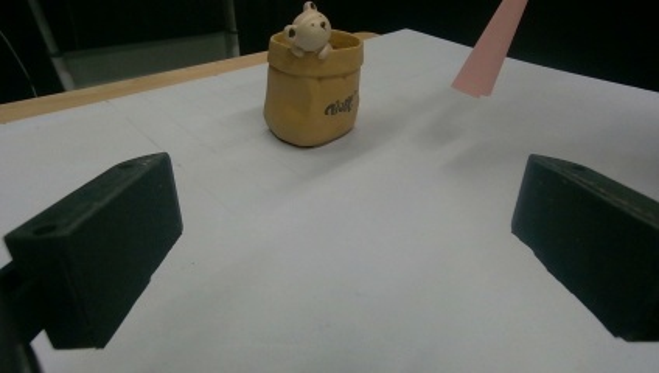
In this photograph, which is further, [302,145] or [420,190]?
[302,145]

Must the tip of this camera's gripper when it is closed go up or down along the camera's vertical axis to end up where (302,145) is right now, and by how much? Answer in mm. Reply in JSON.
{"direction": "up", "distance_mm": 30}

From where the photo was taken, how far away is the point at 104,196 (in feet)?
0.206

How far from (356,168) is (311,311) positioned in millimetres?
129

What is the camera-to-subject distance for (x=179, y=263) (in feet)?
0.596

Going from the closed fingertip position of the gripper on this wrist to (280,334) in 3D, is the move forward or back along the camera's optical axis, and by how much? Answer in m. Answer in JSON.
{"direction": "forward", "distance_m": 0.046}

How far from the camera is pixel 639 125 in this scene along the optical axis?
1.186 ft

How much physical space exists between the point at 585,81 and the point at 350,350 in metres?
0.516

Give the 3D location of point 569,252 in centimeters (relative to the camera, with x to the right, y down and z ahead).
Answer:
(5.2, 1.4, 7.3)

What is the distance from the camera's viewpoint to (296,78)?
25.1 centimetres

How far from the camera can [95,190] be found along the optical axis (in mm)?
66

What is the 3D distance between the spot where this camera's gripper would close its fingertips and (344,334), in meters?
0.087

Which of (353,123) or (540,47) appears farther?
(540,47)

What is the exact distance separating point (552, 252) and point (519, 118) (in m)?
0.331

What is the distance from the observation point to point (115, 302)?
6.3 cm

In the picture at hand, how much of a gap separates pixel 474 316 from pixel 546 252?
4.03 inches

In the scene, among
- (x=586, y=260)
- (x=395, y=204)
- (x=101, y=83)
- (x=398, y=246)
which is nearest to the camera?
(x=586, y=260)

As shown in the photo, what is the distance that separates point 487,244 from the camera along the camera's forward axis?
20.7cm

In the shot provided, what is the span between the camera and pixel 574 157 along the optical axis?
30.0 cm

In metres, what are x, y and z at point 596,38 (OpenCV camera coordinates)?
(0.430, -0.241, 0.542)

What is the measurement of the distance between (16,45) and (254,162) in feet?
4.857

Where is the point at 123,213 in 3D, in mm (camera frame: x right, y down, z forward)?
(-41, 5, 66)

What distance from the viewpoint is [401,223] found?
0.218 meters

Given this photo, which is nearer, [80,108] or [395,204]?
[395,204]

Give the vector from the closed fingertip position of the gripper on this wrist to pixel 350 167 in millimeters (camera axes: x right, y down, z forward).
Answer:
(11, -11, 157)

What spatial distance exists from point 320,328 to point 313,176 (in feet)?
0.399

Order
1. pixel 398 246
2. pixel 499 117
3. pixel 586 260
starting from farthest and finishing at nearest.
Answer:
pixel 499 117 > pixel 398 246 > pixel 586 260
